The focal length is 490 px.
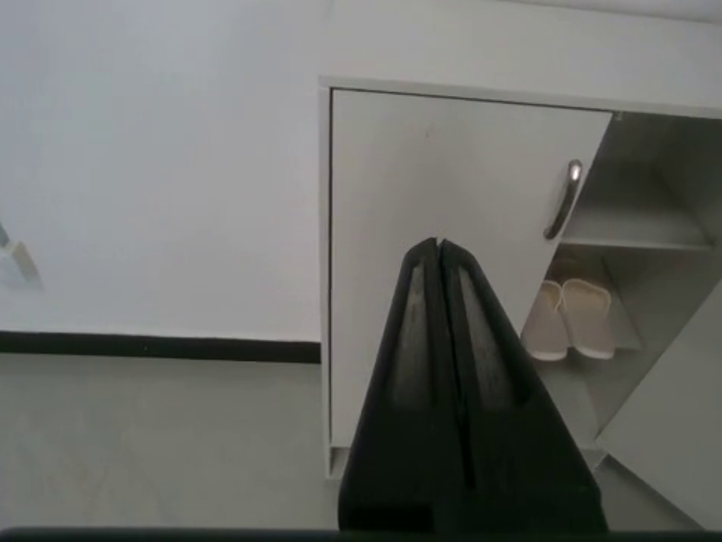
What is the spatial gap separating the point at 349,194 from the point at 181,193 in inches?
18.49

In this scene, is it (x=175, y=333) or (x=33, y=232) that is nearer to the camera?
(x=33, y=232)

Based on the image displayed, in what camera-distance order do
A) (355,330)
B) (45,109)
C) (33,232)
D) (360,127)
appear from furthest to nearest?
(33,232) > (45,109) > (355,330) > (360,127)

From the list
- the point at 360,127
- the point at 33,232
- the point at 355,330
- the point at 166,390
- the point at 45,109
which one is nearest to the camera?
the point at 360,127

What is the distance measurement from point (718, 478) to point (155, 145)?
101.3cm

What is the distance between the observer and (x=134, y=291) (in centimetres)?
99.8

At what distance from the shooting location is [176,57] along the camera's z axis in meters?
0.689

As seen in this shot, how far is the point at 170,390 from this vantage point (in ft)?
3.537

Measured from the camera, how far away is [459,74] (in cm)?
41.9

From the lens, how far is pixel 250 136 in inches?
30.06

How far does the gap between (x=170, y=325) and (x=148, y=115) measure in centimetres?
47.5

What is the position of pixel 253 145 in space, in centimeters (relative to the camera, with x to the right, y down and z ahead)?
(-16.5, -19.3, 77.3)

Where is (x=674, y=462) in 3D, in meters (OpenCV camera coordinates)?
(0.517, 0.317, 0.763)

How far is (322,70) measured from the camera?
0.395 meters

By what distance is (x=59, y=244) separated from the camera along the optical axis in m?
0.921

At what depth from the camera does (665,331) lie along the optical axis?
709mm

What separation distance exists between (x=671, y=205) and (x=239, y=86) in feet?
2.132

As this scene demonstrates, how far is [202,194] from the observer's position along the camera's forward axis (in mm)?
839

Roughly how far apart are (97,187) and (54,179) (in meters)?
0.064

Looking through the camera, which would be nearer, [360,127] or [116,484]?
[360,127]

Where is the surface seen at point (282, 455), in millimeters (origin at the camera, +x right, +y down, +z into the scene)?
(-158, 370, 994)

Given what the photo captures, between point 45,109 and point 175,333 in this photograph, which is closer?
point 45,109

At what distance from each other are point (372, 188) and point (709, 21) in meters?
0.554
